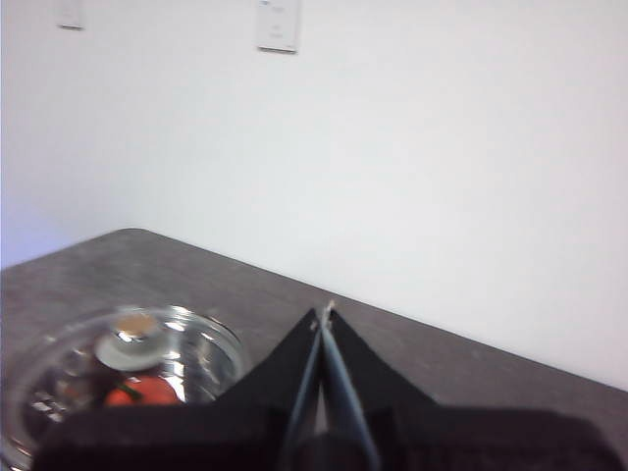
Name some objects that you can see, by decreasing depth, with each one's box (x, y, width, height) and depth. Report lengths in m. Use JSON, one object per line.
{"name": "white wall switch", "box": [256, 0, 44, 52], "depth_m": 0.806}
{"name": "red tomato", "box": [105, 376, 75, 30], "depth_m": 0.475}

